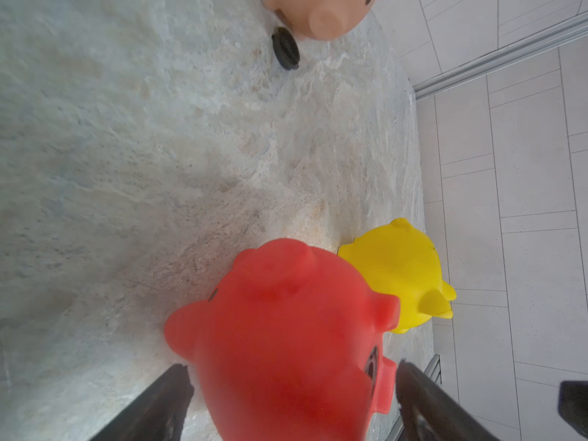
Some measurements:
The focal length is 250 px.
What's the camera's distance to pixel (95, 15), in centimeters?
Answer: 12.7
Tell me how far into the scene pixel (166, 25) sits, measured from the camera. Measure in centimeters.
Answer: 15.5
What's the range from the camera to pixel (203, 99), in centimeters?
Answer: 17.0
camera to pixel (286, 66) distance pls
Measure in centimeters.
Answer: 24.2
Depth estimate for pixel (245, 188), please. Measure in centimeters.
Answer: 19.1
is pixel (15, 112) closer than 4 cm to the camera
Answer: no
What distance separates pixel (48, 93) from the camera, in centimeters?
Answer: 11.0
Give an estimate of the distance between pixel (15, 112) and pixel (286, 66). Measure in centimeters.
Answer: 20.1
